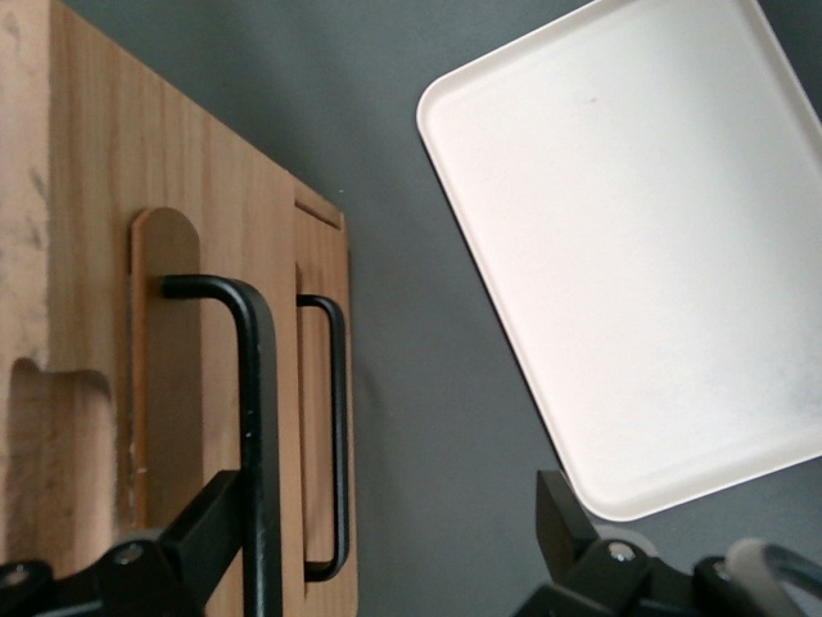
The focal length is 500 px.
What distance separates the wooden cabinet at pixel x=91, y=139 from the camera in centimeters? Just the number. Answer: 13.8
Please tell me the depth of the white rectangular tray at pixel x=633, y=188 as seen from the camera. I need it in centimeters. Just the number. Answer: 39.4
